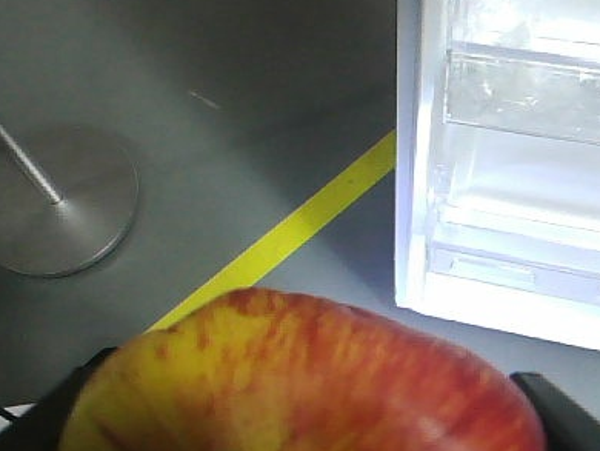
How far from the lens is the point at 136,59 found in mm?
1443

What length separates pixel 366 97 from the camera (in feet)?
4.432

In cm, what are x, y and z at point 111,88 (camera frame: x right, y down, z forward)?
(-33.8, -24.9, 141.5)

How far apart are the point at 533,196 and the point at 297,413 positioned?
69.6cm

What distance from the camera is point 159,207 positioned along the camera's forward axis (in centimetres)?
127.8

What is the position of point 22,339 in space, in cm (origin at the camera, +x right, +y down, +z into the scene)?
(-42.2, 17.5, 119.1)

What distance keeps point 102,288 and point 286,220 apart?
0.312 meters

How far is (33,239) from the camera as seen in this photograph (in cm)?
124.1

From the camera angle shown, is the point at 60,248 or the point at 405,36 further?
the point at 60,248

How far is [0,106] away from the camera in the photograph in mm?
1423

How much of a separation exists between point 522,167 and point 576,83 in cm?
24.7

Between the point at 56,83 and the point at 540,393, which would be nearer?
the point at 540,393

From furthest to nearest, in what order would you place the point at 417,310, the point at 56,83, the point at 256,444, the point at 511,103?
the point at 56,83 → the point at 417,310 → the point at 511,103 → the point at 256,444

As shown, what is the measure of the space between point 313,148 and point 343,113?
0.300 ft

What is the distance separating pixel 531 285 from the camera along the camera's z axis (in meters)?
0.745

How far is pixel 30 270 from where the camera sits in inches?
47.92

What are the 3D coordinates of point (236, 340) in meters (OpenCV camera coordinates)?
(-0.007, 0.014, 0.092)

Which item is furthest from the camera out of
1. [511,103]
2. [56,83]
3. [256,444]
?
[56,83]

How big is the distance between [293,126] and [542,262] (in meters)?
0.690

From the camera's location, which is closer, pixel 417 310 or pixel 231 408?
pixel 231 408

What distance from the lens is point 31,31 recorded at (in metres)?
1.511

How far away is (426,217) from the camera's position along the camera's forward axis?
742 mm

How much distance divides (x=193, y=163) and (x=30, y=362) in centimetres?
41.1
